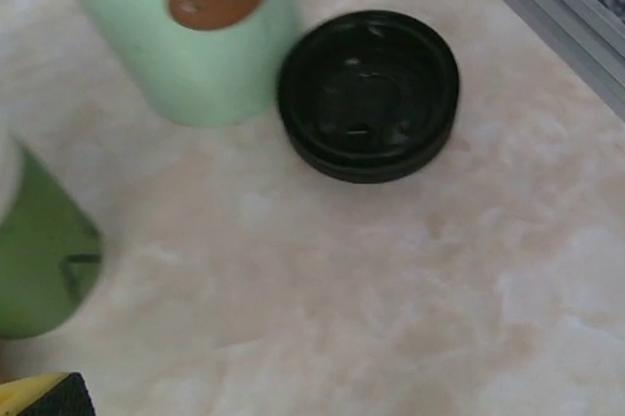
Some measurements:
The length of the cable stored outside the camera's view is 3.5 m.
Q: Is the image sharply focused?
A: No, the image appears somewhat soft and blurry.
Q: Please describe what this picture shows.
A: The picture shows a round black lid-like object beside a pale green object on a mottled beige surface, with a darker green object at the left edge and a yellow and black item in the lower left corner.
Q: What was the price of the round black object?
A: The price of the round black object cannot be determined from the photo.
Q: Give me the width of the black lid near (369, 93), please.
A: 8.8 centimeters
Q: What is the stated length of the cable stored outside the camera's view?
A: 3.5 m
